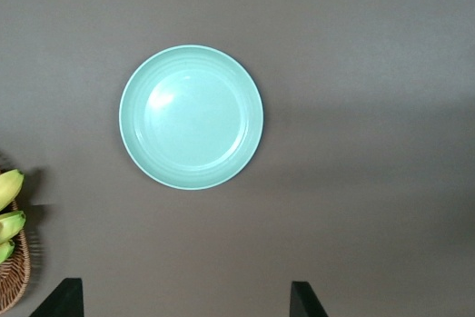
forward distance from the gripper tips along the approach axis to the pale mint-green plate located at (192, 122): 13.8 inches
